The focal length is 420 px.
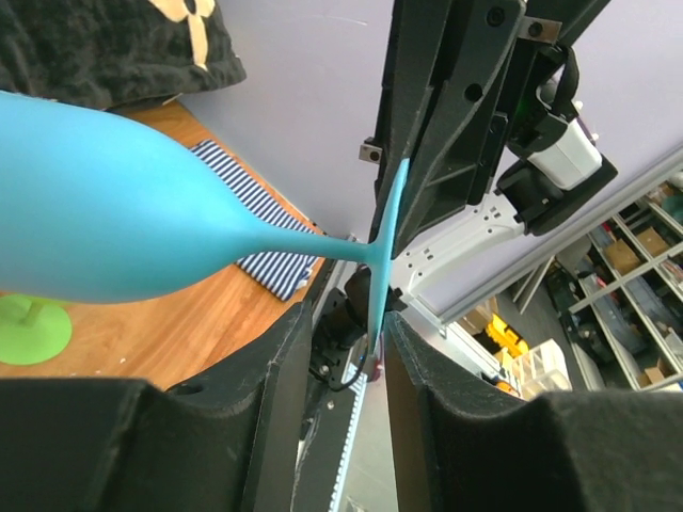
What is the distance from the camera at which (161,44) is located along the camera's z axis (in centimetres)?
52.8

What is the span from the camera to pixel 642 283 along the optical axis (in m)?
4.60

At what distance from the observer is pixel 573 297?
5.18 meters

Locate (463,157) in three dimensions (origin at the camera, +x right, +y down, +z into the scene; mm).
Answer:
(59, -53, 214)

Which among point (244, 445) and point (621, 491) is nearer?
point (621, 491)

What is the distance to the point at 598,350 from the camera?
4581 mm

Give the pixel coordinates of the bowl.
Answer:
[107,213]

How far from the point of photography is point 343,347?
25.85 inches

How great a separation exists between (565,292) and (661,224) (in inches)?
50.81

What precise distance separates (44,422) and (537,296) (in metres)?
5.57

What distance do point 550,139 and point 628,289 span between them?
208.80 inches

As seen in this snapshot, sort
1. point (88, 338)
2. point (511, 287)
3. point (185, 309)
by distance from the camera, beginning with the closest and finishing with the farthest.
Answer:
point (88, 338), point (185, 309), point (511, 287)

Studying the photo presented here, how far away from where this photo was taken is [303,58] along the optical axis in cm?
77.4

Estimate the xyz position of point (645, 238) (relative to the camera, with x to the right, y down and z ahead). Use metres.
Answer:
(3.422, -0.247, 4.746)

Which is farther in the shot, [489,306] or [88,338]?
[489,306]

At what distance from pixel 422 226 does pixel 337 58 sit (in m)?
0.67

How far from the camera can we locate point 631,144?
2.367ft

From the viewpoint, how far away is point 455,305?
3.156ft
